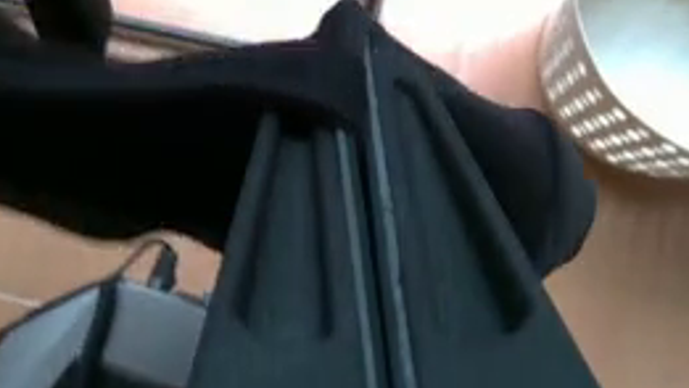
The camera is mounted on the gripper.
does the camera sit more than 2 metres from the spot at pixel (508,43)
Reply YES or NO.
=> NO
Is the spot at pixel (22,370) less than 0.4 metres out from the lens? Reply YES or NO.
=> NO
distance from camera to the spot at pixel (661,339) (m)?
=> Roughly 1.3 metres from the viewpoint.
distance from the spot at pixel (582,93) to the spot at pixel (679,212) (m)?
=> I get 0.3 metres.
How far away from the viewer does the spot at pixel (600,51) sit (m)?
=> About 1.3 metres from the camera.
How much distance lies between the spot at pixel (508,43) and the spot at pixel (661,339), point to point (m)?
=> roughly 0.5 metres
camera to the spot at pixel (679,212) distance pls
Measure in m.
=> Roughly 1.3 metres.
